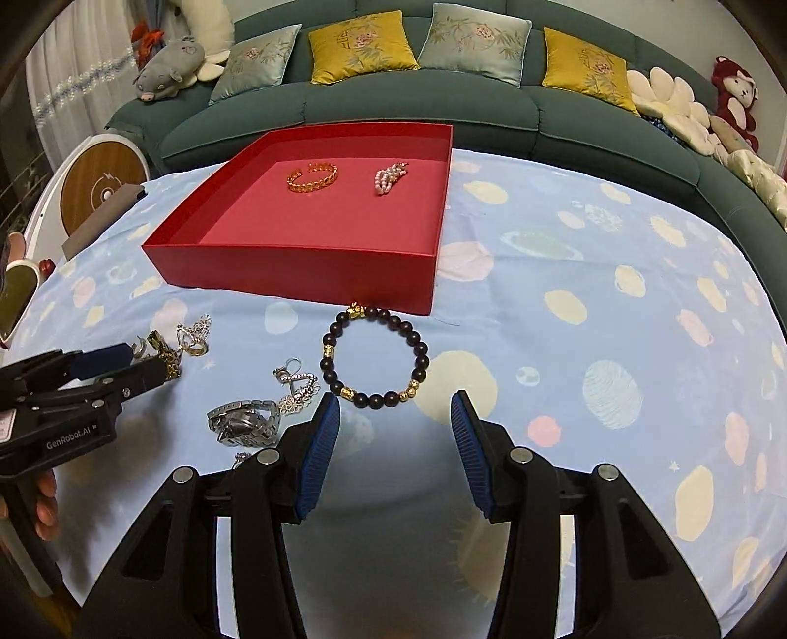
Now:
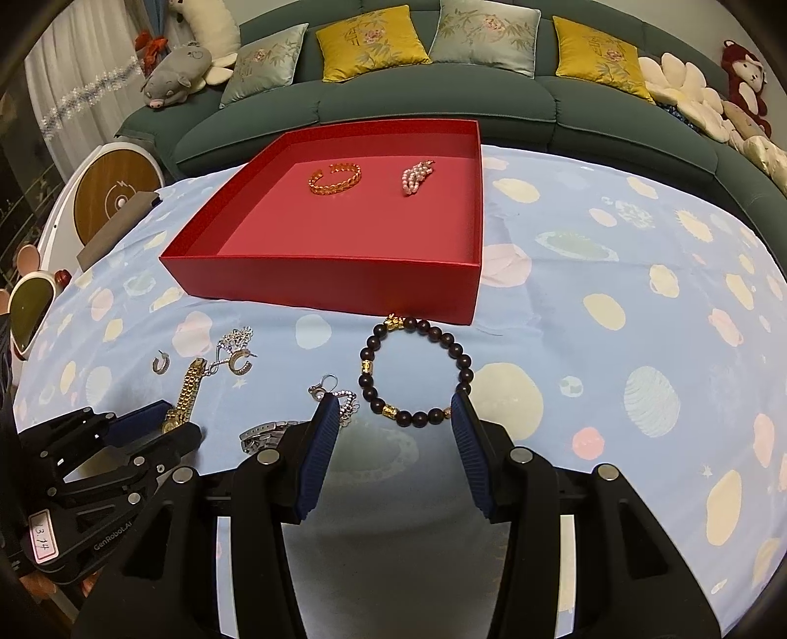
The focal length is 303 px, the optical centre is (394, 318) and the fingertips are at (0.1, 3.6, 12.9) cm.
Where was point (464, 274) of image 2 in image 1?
[422, 265]
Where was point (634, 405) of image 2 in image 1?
[593, 396]
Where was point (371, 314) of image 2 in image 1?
[334, 302]
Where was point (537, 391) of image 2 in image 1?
[492, 378]
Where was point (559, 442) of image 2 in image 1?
[515, 429]
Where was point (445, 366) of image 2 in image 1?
[403, 353]
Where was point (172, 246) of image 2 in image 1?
[155, 234]
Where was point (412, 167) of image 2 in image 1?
[386, 169]
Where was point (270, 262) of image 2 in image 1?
[243, 250]
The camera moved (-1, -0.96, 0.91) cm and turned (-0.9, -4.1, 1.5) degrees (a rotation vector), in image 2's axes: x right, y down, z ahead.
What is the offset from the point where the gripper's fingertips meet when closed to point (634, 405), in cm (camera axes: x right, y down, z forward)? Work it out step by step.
In image 1: (593, 396)
Lens distortion: too large to triangulate
Depth ≈ 12.7 cm
Right of the camera ≈ 13.7 cm
Down from the camera ≈ 4.9 cm
Offset = (right, down, depth) - fingertips = (13.7, 4.9, 12.7) - (0.1, 3.6, 12.9) = (13.6, 1.3, -0.2) cm
Between the fingers? no
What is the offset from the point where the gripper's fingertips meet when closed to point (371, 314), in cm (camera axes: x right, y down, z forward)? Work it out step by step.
In image 1: (334, 302)
Lens distortion: small
Without the rotation = (334, 302) rotated by (0.9, 4.1, -1.5) degrees = (356, 299)
Disparity in x = 356 - 371 = -15 px
Pixels from centre = 356 - 394 = -38 px
Depth = (focal length × move right - pixels from centre × move ahead) / disparity = (303 × (-1) - (-38) × 0.91) / (-15) = (-303 - (-34.58)) / (-15) = -268.42 / (-15) = 17.9 cm
Right of the camera = (x - centre x) × depth / focal length = (371 - 394) × 17.9 / 303 = -1.4 cm
Down from the camera = (y - centre y) × depth / focal length = (314 - 318) × 17.9 / 303 = -0.2 cm
Offset = (right, down, depth) - fingertips = (-1.4, -0.2, 17.9) - (0.1, 3.6, 12.9) = (-1.5, -3.8, 5.0) cm
Between the fingers? no
